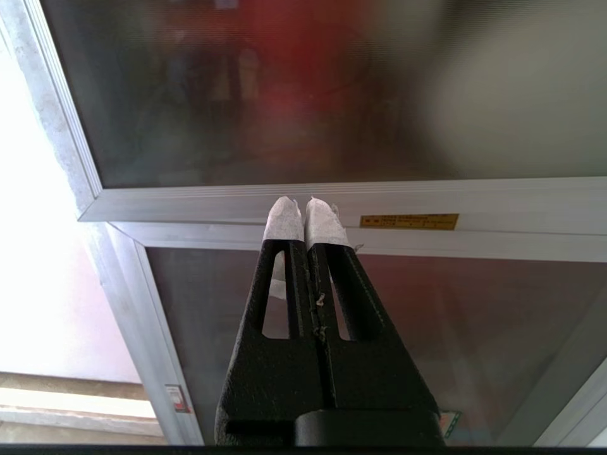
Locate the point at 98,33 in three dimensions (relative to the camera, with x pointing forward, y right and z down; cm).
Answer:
(29.9, -15.9, -15.0)

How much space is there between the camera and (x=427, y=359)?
52.4 centimetres

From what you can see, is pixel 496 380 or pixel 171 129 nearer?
pixel 171 129

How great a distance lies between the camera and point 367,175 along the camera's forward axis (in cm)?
37.7

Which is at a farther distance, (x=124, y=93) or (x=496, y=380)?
(x=496, y=380)

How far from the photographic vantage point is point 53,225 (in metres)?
0.696

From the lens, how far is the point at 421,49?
0.308 m

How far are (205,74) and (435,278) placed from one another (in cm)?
29.6

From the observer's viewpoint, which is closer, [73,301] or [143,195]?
[143,195]

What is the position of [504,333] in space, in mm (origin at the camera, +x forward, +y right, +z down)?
(481, 227, 121)

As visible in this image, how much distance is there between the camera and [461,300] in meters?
0.448

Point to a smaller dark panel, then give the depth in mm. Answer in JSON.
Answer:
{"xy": [461, 315], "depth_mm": 465}

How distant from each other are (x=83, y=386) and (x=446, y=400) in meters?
0.930

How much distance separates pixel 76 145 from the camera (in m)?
0.352

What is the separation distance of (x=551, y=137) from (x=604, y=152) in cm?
4.9

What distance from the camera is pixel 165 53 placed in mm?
311

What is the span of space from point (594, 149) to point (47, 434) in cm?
140.8

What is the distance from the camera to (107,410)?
106.3cm
